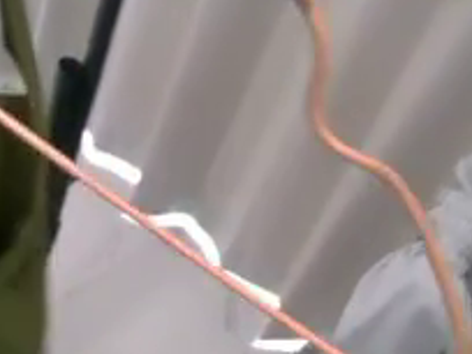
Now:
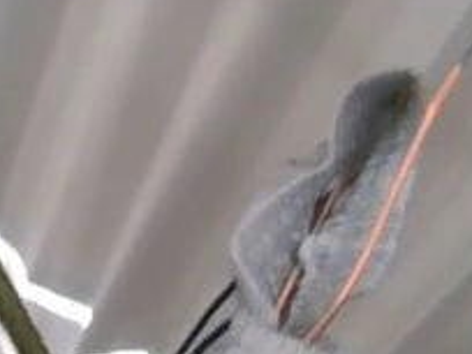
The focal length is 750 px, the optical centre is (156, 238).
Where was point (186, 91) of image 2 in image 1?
[396, 87]
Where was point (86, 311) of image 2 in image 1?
[273, 298]
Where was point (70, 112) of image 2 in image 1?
[280, 104]
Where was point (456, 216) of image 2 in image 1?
out of view
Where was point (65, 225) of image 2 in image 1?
[264, 212]
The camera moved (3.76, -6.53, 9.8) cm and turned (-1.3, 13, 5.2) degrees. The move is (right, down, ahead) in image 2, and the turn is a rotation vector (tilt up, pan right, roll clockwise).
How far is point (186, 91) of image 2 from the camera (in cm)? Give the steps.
Match in image 1: (396, 87)
Lens distortion: small
Without the rotation = (396, 87) rotated by (1.3, -13, -5.2) degrees = (205, 63)
Parallax in y = 63 - 91 = -28 px
Pixels from centre = 63 - 238 = -175 px
Depth = (focal length * move down - pixels from centre * move ahead) / parallax = (750 * (-6.53) - (-175) * 9.8) / (-28) = (-4897.5 - (-1715)) / (-28) = -3182.5 / (-28) = 113.7 cm
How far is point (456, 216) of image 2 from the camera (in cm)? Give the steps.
Match in image 1: out of view, so can't triangulate
Depth by eye ~ 101.8 cm
